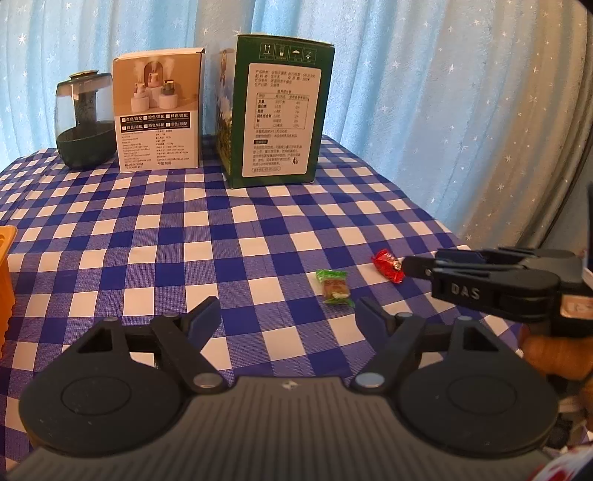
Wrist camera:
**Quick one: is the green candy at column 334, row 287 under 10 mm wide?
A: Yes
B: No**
B: No

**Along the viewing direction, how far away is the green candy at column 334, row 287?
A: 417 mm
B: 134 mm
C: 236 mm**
C: 236 mm

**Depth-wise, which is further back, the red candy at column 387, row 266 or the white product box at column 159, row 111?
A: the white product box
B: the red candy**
A: the white product box

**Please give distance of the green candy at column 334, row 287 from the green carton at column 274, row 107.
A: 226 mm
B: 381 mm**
A: 226 mm

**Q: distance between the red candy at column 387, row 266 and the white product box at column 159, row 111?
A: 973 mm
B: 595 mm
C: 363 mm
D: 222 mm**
C: 363 mm

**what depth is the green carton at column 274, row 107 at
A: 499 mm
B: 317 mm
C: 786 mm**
B: 317 mm

